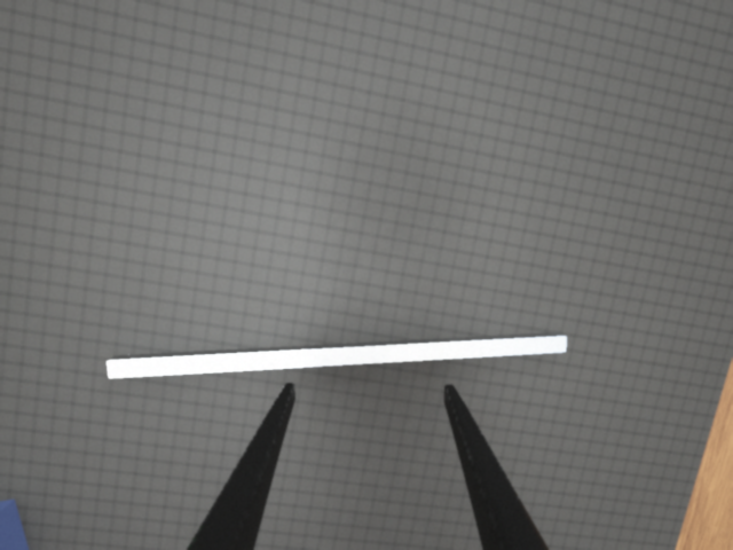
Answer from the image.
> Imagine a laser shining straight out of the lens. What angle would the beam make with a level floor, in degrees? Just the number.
81
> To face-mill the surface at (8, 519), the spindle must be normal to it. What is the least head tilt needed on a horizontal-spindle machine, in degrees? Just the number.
0
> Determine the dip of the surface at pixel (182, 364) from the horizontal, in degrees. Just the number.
0
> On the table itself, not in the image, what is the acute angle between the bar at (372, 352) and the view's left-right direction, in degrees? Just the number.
1
